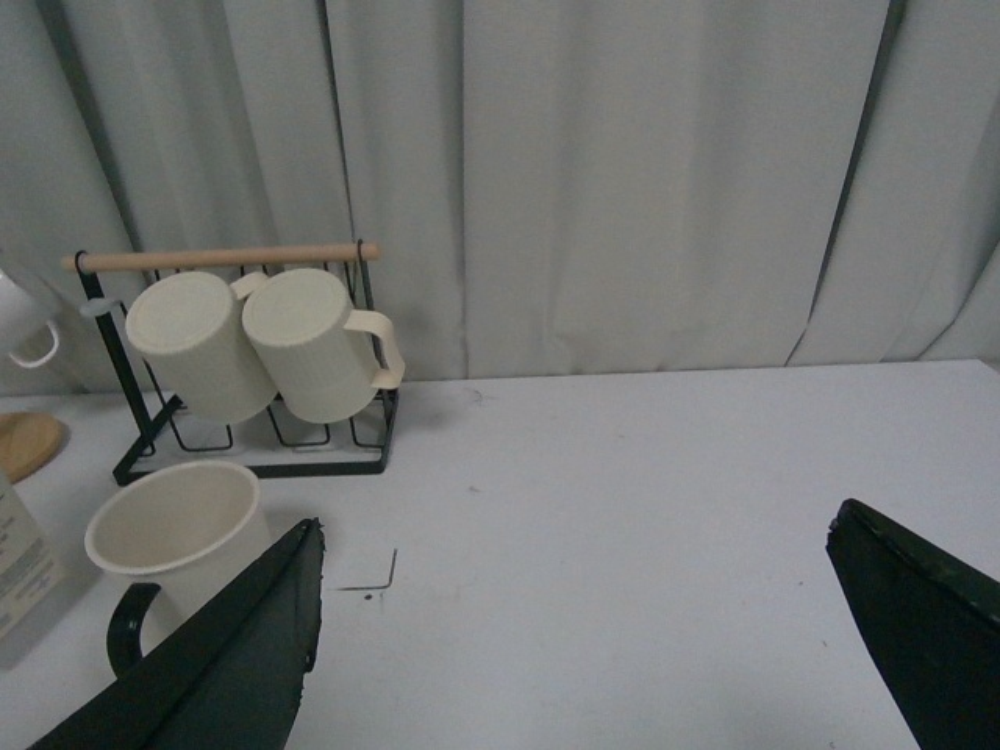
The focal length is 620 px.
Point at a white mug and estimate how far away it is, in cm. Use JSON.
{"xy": [185, 527], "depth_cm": 40.4}
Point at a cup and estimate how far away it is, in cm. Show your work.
Location: (303, 327)
Edge pixels: (287, 272), (363, 407)
Size in pixels = √((363 - 287)² + (407 - 272)²) = 155 px
Physical size ≈ 11.5 cm
Distance from the camera = focal length · physical size / size in pixels = 620 · 11.5 / 155 = 46.0 cm
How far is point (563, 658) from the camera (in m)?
0.369
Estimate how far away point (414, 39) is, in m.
0.443
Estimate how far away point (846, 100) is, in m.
0.482
